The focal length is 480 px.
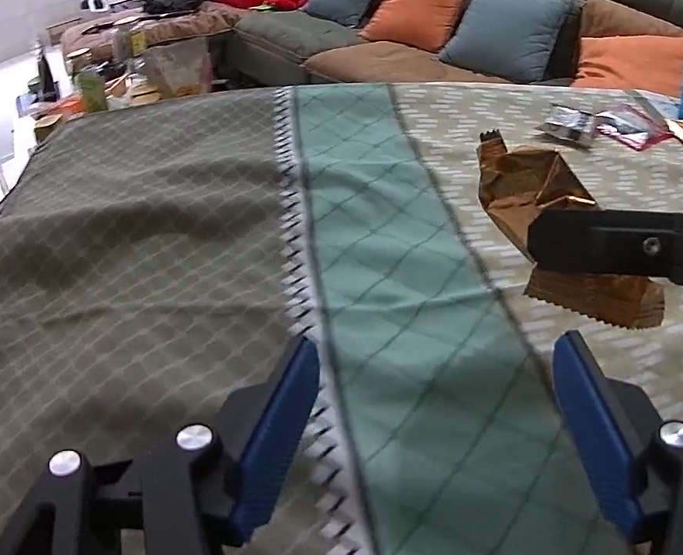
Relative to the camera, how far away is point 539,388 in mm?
173

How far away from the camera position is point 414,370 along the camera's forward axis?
0.606 ft

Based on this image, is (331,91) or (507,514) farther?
(331,91)

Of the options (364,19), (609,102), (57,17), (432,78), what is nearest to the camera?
(609,102)

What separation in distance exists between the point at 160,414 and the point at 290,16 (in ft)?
7.259

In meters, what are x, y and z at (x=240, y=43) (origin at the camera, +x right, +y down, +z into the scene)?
(-0.506, -1.047, 1.995)

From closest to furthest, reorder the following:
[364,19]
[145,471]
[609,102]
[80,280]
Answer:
[145,471] < [80,280] < [609,102] < [364,19]

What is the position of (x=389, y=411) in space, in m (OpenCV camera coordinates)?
(0.016, 0.050, 0.172)

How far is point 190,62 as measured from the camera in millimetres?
1009

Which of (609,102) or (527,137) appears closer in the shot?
(527,137)

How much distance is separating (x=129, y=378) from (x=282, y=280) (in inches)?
3.42

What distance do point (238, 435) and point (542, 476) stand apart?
11.4 cm

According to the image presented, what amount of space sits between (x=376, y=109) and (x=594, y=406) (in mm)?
315

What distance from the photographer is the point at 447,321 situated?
7.98 inches

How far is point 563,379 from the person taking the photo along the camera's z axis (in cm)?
10.2

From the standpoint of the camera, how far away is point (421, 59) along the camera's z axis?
1.514 m

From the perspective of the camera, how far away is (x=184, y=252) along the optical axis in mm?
235

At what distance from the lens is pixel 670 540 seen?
0.155 ft

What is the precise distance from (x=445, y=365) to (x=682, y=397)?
0.343ft

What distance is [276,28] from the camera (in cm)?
184.3

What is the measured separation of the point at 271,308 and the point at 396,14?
1808 millimetres

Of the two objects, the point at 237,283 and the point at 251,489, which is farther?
the point at 237,283

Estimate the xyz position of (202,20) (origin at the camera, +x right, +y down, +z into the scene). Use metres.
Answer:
(-0.728, -1.188, 2.002)
